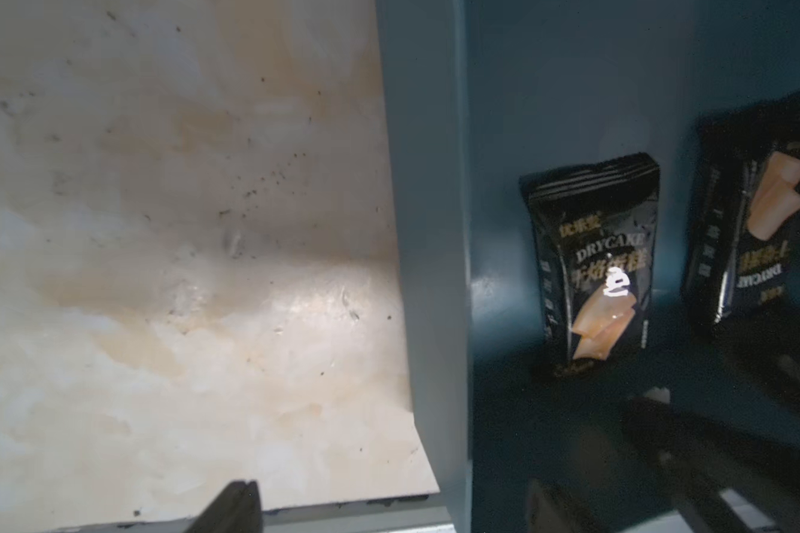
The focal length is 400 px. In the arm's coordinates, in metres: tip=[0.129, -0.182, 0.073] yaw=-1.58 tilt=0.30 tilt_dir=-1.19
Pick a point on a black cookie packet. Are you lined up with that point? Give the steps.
Black cookie packet: at (590, 203)
Where the gripper would land: (333, 343)
Offset right in the image ≈ 0.093 m
Offset up in the image ≈ 0.048 m
Image right, in the arm's axes = (cos(yaw), sin(yaw)) = (cos(-1.58), sin(-1.58)) = (-0.009, -1.000)
Image up, in the arm's axes = (-sin(yaw), cos(yaw)) = (1.000, -0.009)
Move = offset right × image right + offset up × image up = 0.093 × (-0.009, -1.000) + 0.048 × (1.000, -0.009) = (0.047, -0.093) m
New position = tip + move = (0.129, -0.182) + (0.047, -0.093) = (0.176, -0.275) m
Distance to move = √(0.047² + (-0.093)²) = 0.104 m
Lined up (within 0.02 m)? 0.104 ≥ 0.02, so no
